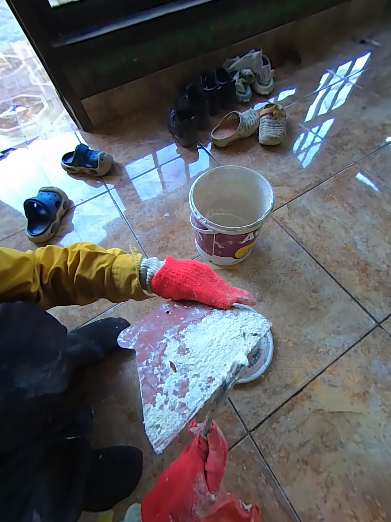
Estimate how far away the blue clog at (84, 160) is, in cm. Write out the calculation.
Edges: (62, 157), (114, 163)
True size ≈ 19.5 cm
Size in pixels = sqrt((114 - 62)^2 + (163 - 157)^2) = 52 px
Focal length ≈ 190 px
Distance = focal length * true size / size in pixels = 190 * 19.5 / 52 = 71.2 cm
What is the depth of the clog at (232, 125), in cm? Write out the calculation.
Edges: (210, 137), (259, 115)
True size ≈ 21.0 cm
Size in pixels = sqrt((259 - 210)^2 + (137 - 115)^2) = 54 px
Distance = focal length * true size / size in pixels = 190 * 21.0 / 54 = 73.9 cm
